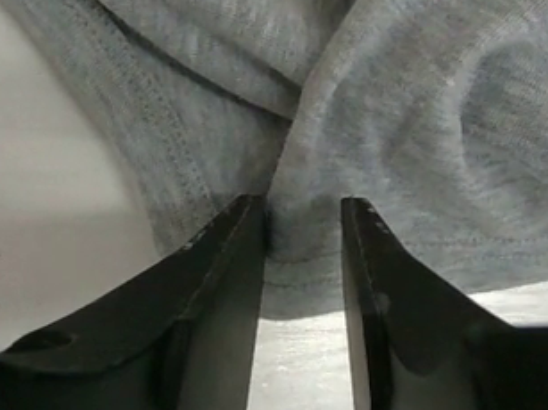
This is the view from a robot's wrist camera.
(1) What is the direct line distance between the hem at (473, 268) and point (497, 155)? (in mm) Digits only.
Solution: 39
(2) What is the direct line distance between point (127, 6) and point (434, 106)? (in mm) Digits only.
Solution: 69
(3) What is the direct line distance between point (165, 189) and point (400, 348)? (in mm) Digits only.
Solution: 101
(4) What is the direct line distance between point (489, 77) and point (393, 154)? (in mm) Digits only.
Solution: 26
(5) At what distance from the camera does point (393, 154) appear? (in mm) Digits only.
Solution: 148
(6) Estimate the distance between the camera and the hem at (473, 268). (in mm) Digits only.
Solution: 175
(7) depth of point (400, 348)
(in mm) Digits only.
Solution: 71
